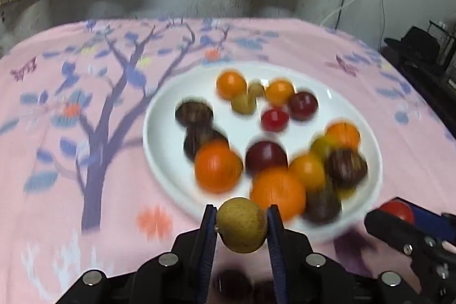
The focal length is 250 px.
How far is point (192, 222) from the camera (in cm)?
20.6
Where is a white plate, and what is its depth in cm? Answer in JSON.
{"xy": [163, 136], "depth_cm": 24.8}
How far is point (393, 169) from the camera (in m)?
0.281
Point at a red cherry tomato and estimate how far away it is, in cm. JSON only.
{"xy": [396, 207], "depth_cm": 13.9}
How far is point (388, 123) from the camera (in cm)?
34.5
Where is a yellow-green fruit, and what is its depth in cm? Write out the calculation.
Location: (240, 218)
Opposite edges: (217, 225), (266, 225)
Apparent size = 266 - 217 = 49 px
Actual size ≈ 2.2 cm
Depth = focal length · actual size / apparent size = 250 · 2.2 / 49 = 11.2 cm
